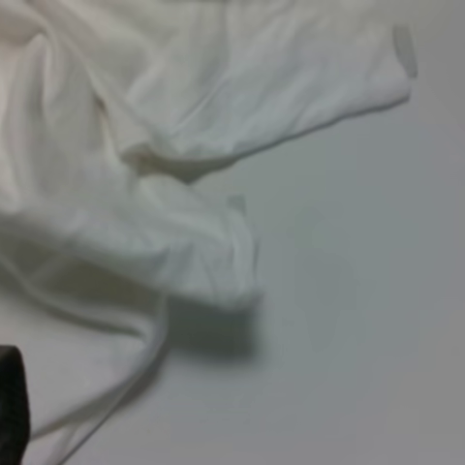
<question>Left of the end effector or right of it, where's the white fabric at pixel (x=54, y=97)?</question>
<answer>Left</answer>
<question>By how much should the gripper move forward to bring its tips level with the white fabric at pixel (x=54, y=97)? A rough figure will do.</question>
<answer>15 centimetres</answer>
